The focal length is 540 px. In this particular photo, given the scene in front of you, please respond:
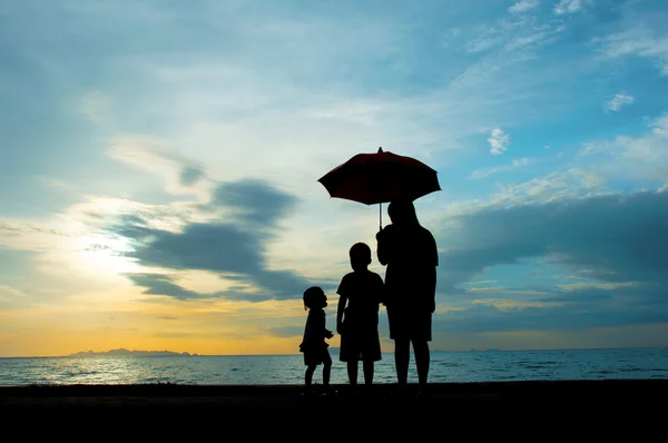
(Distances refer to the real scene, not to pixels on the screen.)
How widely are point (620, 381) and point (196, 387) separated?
24.2 ft

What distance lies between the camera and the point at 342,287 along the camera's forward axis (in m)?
7.05

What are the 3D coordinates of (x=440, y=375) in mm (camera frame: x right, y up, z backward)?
(10244, -14856, -51875)

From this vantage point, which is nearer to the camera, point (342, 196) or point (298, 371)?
point (342, 196)

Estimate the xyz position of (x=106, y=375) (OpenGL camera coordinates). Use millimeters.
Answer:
(-28067, -19009, -66375)

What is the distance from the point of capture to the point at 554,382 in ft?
30.3

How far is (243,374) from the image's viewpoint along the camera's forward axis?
235 feet

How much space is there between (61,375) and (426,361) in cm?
6959

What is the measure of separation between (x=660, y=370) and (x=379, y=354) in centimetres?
5446

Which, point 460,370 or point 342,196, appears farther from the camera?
point 460,370

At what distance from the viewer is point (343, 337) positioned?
7.05m

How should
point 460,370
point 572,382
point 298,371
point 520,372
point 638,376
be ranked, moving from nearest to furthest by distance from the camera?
point 572,382
point 638,376
point 520,372
point 460,370
point 298,371

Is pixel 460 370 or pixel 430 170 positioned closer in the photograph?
pixel 430 170

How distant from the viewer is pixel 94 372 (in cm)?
7938

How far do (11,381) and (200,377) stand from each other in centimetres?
1775

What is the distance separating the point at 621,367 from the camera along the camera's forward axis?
6191 centimetres

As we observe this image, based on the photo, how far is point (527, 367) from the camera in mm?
69375

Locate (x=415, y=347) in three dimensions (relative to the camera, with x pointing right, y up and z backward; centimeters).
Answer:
(95, -146, -623)

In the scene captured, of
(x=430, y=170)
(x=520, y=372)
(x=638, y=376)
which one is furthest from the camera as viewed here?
(x=520, y=372)

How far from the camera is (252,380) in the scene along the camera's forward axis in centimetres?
5147

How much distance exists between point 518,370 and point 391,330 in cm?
6079

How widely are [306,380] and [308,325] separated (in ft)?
2.78

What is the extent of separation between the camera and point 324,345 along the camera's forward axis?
340 inches
